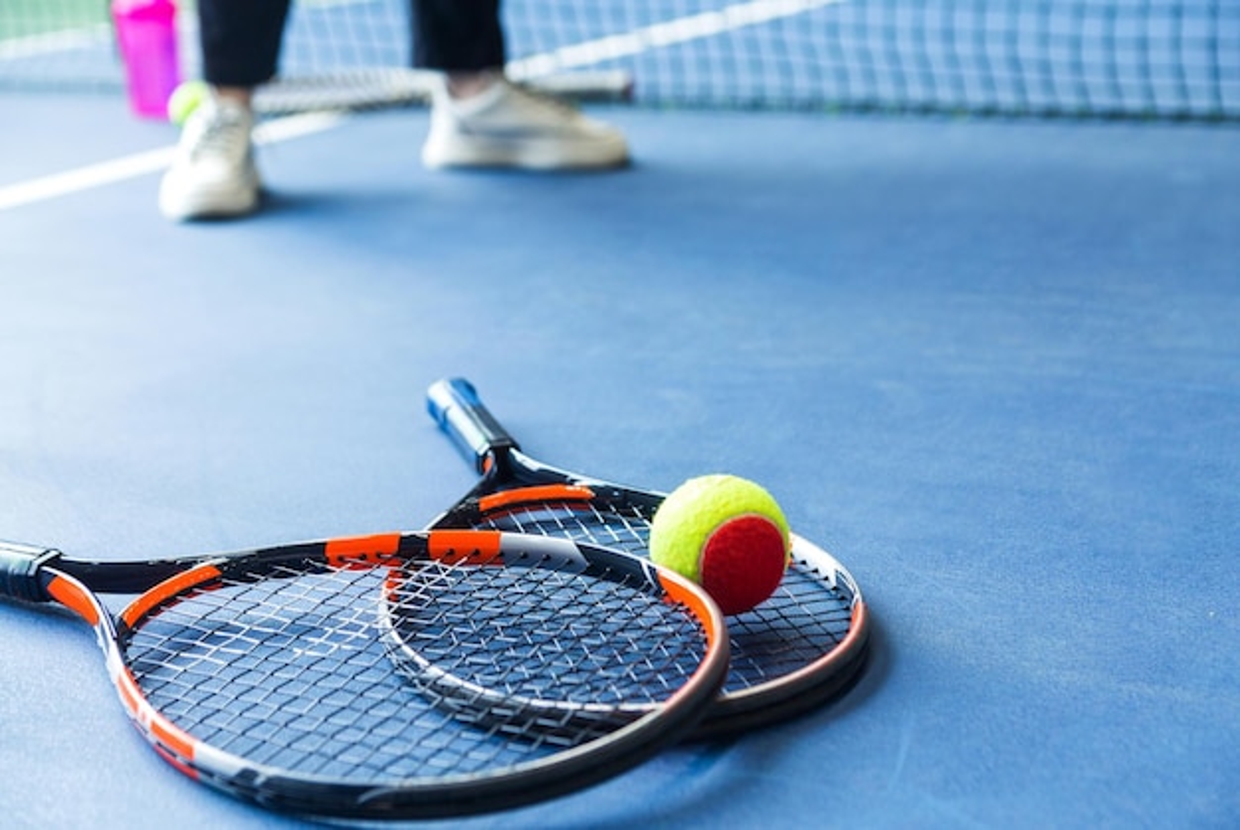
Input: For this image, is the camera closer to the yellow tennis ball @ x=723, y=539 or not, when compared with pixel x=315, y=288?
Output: Yep.
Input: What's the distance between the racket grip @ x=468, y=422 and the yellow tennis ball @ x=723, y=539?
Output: Around 32.1 centimetres.
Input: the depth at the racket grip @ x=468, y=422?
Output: I'd say 153.4 centimetres.
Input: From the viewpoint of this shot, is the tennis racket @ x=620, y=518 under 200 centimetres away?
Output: Yep.
